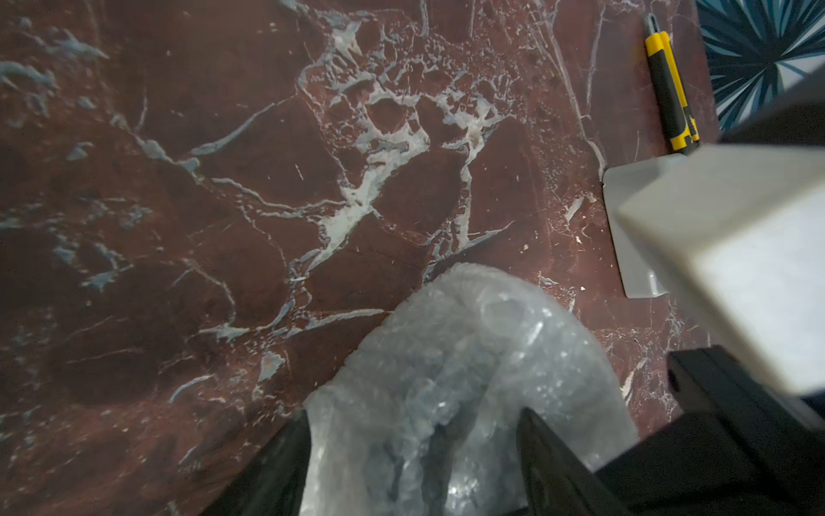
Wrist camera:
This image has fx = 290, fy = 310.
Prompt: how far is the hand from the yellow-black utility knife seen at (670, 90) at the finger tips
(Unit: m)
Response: 0.434 metres

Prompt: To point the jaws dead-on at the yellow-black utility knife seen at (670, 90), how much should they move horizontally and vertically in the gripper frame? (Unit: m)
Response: right 0.291 metres and up 0.099 metres

